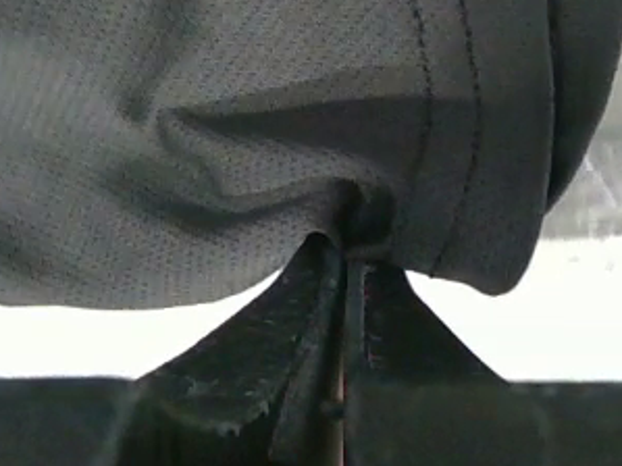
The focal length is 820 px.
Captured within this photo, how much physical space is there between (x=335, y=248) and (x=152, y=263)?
0.050m

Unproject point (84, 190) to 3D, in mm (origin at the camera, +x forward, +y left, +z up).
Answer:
(156, 42, 8)

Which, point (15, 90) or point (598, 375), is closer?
point (15, 90)

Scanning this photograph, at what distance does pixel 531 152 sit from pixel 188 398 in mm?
71

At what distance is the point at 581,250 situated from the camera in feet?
0.462

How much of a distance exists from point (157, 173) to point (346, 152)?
37mm

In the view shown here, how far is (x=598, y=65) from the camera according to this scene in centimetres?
10.9

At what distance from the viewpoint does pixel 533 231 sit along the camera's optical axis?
0.134 m

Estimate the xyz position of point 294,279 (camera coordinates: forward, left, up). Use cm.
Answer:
(11.1, 0.2, -0.6)

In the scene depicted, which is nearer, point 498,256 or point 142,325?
point 498,256

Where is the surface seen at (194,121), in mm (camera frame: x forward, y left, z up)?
(135, 19, 18)

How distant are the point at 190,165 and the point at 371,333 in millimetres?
63

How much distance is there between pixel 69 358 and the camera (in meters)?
0.213

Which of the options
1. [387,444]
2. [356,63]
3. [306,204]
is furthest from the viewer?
[306,204]

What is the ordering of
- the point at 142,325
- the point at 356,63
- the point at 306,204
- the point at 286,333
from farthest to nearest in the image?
1. the point at 142,325
2. the point at 306,204
3. the point at 356,63
4. the point at 286,333

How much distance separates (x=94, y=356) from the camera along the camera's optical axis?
8.28 inches

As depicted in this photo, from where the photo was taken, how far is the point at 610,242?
0.452 ft

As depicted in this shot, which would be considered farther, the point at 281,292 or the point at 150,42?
the point at 150,42

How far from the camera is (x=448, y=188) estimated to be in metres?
0.130

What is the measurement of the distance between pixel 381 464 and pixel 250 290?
0.445ft

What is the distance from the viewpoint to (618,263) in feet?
0.463

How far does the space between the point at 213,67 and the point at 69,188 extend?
0.045 m

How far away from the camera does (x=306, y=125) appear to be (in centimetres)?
13.0
